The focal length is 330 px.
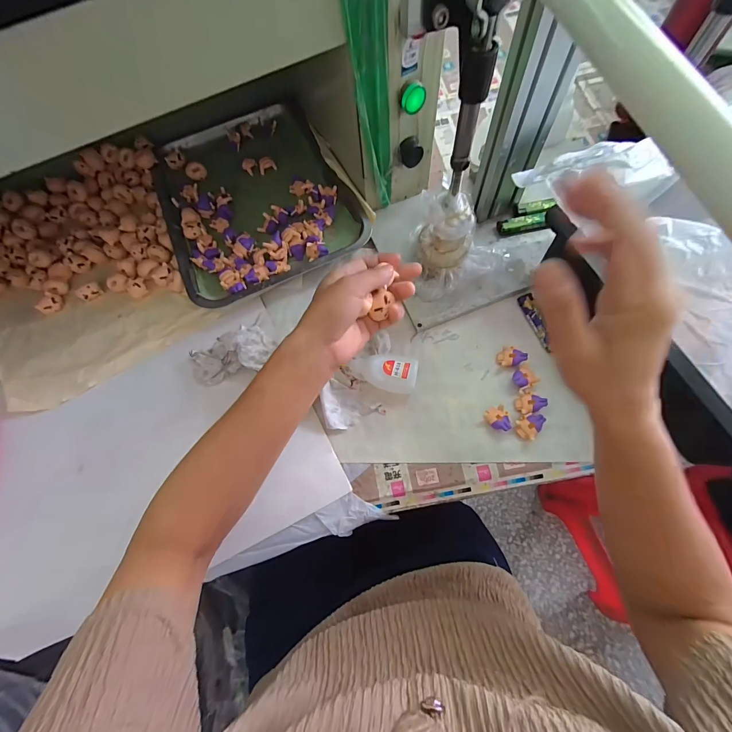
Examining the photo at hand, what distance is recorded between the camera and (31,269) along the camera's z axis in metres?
0.46

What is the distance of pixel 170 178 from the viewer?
19.96 inches

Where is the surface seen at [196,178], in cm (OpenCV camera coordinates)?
(-26.2, -28.9, 50.6)

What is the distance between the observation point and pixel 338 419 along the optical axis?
0.38 m

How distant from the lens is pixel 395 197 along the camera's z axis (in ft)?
1.60

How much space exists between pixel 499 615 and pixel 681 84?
0.38 metres

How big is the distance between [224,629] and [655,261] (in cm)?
84.8

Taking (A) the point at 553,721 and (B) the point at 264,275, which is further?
(B) the point at 264,275

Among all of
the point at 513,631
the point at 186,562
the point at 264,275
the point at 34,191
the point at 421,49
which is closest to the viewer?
the point at 186,562

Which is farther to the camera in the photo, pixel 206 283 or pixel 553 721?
pixel 206 283

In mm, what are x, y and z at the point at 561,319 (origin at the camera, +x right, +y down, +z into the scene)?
(117, -28, 196)

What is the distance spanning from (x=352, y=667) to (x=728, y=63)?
90.4 centimetres

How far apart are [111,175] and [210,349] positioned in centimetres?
34.9

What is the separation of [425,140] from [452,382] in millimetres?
319

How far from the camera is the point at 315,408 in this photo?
39.6 centimetres

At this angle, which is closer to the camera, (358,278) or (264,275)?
(358,278)

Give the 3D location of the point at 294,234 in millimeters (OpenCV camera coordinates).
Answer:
(-97, -180, 447)

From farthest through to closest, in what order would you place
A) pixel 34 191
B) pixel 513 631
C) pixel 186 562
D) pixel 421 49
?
pixel 34 191 > pixel 421 49 > pixel 513 631 > pixel 186 562

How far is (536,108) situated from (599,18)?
9.44 inches

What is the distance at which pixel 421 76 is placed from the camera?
0.35m

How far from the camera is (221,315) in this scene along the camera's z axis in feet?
1.45

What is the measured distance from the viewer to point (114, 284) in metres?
0.45

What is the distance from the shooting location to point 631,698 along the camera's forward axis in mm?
198
